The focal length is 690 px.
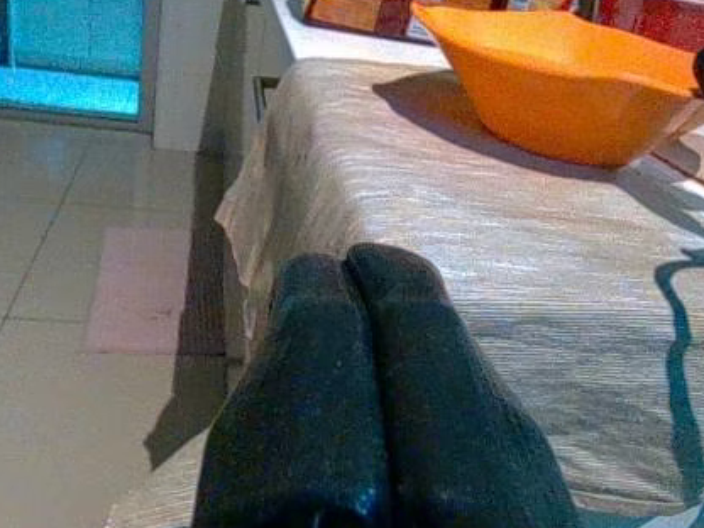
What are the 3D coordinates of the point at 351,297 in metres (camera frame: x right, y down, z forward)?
(0.000, 0.004, 0.083)

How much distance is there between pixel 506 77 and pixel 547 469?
0.30 m

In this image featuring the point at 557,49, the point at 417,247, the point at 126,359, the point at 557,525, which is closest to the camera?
the point at 557,525

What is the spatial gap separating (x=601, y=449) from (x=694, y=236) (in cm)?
10.5

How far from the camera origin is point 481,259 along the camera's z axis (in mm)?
249

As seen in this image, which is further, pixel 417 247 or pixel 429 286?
pixel 417 247

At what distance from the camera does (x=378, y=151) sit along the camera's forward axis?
13.02 inches

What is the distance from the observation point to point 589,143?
35.0 centimetres

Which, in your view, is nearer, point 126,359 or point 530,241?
point 530,241

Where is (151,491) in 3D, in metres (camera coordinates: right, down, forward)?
(-0.072, 0.081, 0.245)

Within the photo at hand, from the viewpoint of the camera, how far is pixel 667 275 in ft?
0.87

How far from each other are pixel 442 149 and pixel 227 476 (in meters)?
0.31

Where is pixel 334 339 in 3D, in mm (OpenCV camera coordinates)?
(-2, 8, 71)

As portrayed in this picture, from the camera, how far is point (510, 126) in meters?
0.37

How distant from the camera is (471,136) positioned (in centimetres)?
38.4

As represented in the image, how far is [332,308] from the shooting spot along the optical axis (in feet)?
0.25

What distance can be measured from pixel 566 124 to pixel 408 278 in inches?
11.18

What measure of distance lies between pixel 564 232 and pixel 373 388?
0.768 ft

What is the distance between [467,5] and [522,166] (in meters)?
0.30

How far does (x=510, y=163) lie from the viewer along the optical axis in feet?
1.16

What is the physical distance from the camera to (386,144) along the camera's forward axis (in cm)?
34.2

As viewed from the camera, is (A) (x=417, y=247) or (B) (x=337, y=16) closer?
(A) (x=417, y=247)

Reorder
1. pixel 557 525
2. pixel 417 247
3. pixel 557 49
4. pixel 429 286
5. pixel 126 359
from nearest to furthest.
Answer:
pixel 557 525
pixel 429 286
pixel 417 247
pixel 557 49
pixel 126 359
